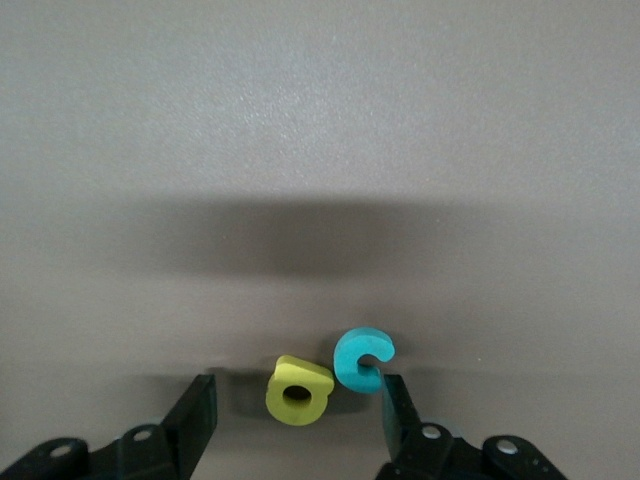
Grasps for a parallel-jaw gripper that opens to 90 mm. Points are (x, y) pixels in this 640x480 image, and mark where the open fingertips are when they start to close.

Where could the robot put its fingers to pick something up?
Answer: [[237, 421], [429, 324]]

